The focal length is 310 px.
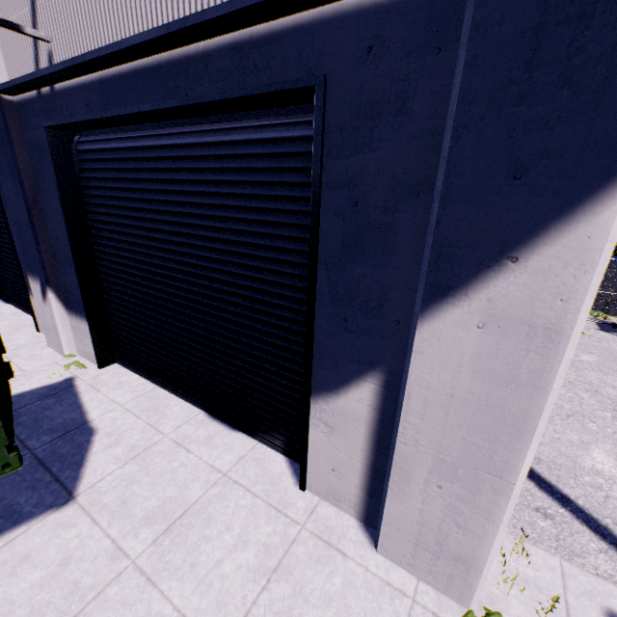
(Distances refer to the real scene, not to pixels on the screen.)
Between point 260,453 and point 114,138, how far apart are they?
5.13 m

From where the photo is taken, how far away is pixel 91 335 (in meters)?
6.11

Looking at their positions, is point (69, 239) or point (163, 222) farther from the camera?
point (69, 239)

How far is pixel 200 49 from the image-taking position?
297 cm

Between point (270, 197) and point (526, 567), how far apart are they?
477cm

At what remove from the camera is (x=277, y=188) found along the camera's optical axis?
3.29 meters

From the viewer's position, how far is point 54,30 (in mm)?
4082

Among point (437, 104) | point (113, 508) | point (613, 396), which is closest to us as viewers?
point (437, 104)

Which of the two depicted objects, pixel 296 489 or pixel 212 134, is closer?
pixel 212 134

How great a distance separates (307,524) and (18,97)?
25.5 ft

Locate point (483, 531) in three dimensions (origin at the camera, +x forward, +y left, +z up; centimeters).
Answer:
(257, -146, -186)

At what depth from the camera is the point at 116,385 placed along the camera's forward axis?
5887 millimetres

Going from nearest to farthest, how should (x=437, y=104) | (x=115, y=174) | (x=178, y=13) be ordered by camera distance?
(x=437, y=104)
(x=178, y=13)
(x=115, y=174)

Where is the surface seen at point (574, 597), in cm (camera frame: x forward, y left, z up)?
(301, -259, -281)

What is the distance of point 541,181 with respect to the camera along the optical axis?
5.78ft

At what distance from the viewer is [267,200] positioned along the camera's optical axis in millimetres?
3393

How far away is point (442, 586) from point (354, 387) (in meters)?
2.06

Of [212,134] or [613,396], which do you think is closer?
[212,134]

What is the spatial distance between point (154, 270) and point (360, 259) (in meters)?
3.64

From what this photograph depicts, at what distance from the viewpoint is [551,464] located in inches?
185

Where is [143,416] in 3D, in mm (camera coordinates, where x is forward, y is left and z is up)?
(5105, 2736, -1795)

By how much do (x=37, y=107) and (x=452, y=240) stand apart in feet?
21.4

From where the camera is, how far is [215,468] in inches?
167
